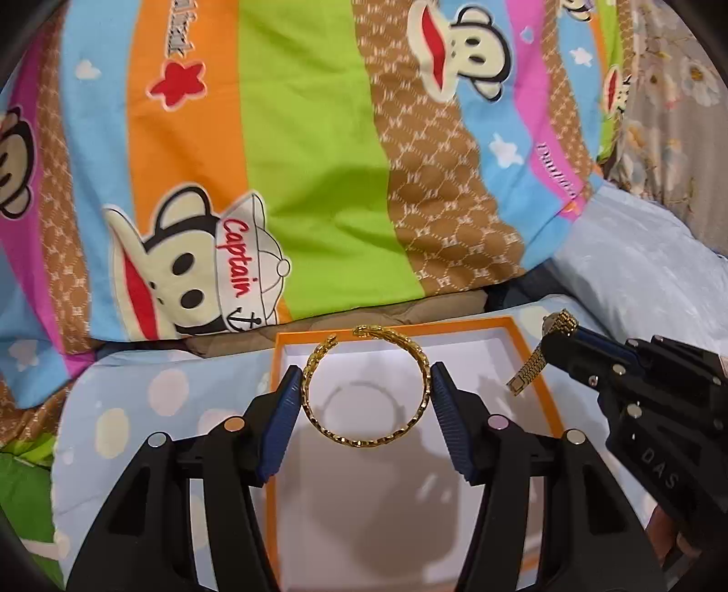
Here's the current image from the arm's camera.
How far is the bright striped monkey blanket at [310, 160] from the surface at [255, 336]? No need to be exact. In the real scene, the bright striped monkey blanket at [310, 160] and the surface at [255, 336] are separated by 191 millimetres, point to point.
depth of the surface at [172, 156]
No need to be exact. The surface at [172, 156] appears at a camera distance of 208 millimetres.
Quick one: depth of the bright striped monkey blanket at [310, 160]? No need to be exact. In camera coordinates, the bright striped monkey blanket at [310, 160] has a depth of 258 millimetres.
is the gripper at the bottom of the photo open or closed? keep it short partly open, jaws apart around an object
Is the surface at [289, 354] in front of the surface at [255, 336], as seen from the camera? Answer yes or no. Yes
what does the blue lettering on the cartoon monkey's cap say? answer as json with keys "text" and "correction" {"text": "Captain", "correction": "the lettering is red, not blue"}
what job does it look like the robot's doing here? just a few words handling gold jewelry over a white tray
